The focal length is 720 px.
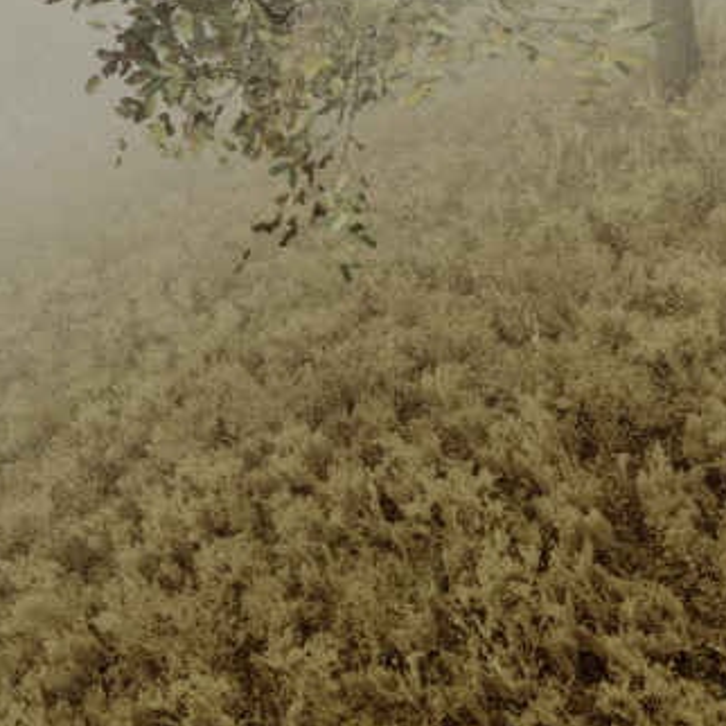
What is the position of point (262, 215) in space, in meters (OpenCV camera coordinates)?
(-1.54, -2.24, 10.59)

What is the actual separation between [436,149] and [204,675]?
8018 millimetres

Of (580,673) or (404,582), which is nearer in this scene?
(580,673)

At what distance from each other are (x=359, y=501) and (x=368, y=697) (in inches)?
57.3

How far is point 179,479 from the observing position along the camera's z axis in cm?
632

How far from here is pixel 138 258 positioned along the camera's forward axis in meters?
11.6

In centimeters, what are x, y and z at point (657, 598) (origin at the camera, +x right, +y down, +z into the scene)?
(157, 127, 458)

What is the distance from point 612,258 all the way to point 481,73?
7.42 meters

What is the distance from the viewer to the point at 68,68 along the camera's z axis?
2990cm

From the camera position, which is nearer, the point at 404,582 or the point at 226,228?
the point at 404,582

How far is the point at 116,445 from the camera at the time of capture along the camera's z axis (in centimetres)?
783

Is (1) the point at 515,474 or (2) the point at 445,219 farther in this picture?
(2) the point at 445,219

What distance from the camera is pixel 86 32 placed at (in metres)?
30.5

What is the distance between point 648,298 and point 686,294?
0.29 meters

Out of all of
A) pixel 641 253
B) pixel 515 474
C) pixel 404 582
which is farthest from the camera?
pixel 641 253

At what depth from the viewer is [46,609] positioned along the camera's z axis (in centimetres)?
549

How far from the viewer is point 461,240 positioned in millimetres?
8125

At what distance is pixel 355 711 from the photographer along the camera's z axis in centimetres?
464

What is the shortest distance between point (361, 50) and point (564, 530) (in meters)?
4.72

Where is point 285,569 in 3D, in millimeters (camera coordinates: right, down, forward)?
(-606, 1465, 5415)

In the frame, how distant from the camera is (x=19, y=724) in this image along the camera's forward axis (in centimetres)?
509

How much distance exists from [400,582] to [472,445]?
3.80 ft

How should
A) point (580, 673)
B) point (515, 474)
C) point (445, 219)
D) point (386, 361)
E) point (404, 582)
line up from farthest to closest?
point (445, 219)
point (386, 361)
point (515, 474)
point (404, 582)
point (580, 673)
